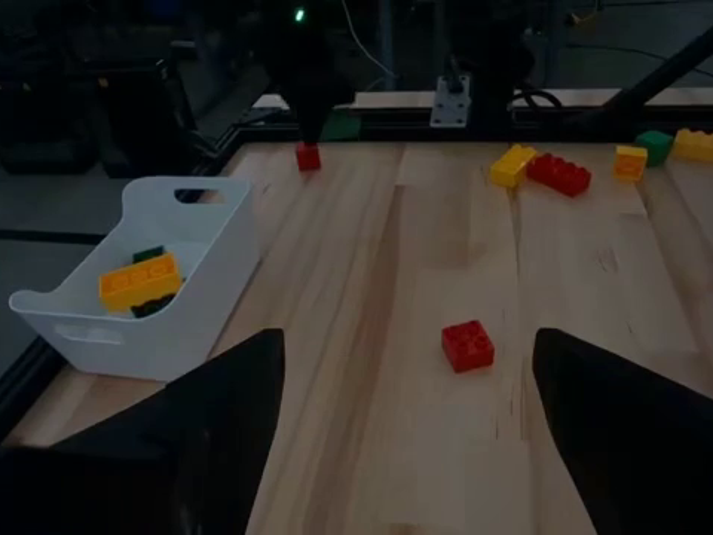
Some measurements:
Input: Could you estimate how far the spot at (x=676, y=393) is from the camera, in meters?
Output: The camera is 0.072 m from the spot at (x=676, y=393).
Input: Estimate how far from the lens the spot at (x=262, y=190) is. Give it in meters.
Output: About 0.624 m from the camera.
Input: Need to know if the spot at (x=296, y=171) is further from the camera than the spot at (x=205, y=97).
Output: No
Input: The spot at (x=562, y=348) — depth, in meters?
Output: Maybe 0.093 m.
